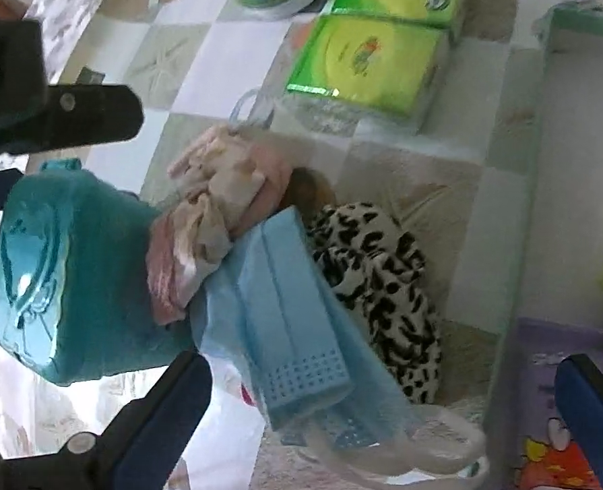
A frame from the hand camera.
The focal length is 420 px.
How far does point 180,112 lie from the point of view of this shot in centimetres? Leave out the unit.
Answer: 23.3
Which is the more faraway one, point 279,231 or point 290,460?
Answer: point 290,460
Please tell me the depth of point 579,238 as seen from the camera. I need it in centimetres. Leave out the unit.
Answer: 13.3
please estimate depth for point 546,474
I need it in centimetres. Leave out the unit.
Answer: 11.1
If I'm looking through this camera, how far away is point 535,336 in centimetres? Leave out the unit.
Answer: 12.5
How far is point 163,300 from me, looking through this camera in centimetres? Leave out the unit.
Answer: 13.7
